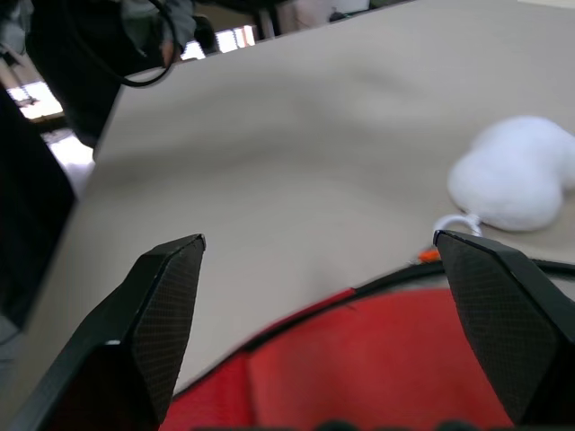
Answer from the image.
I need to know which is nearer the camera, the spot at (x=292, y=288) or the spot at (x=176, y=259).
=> The spot at (x=176, y=259).
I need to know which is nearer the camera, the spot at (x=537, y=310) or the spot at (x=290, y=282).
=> The spot at (x=537, y=310).
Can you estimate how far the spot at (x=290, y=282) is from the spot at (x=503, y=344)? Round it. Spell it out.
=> Twelve centimetres.
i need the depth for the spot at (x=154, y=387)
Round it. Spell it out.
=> Seven centimetres.
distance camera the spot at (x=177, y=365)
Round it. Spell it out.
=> Eight centimetres.
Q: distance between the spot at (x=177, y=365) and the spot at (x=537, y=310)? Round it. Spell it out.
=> Seven centimetres.
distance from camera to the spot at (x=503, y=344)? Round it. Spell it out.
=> Seven centimetres.
